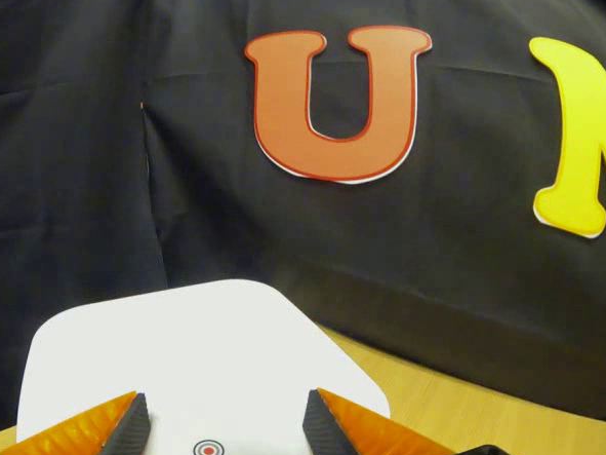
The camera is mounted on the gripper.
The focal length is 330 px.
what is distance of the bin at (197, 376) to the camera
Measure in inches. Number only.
5.9

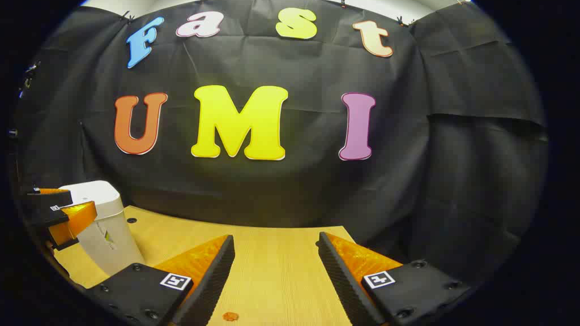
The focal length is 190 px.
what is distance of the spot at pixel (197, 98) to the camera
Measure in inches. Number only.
23.4

